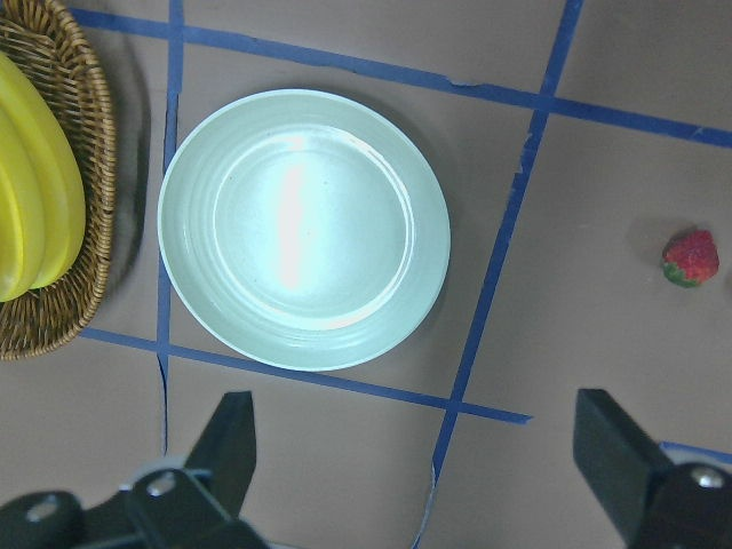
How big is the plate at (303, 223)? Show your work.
Real size ~ 19.6 cm
Edge pixels: (158, 229), (448, 229)
Apparent size = 448 - 158 = 290 px
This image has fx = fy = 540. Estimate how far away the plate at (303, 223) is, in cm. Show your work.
Depth = focal length * real size / apparent size = 540 * 19.6 / 290 = 36.5 cm
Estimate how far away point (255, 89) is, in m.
0.349
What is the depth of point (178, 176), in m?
0.355
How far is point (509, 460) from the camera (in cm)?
44.7
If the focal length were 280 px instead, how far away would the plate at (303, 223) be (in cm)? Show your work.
Depth = focal length * real size / apparent size = 280 * 19.6 / 290 = 18.9 cm
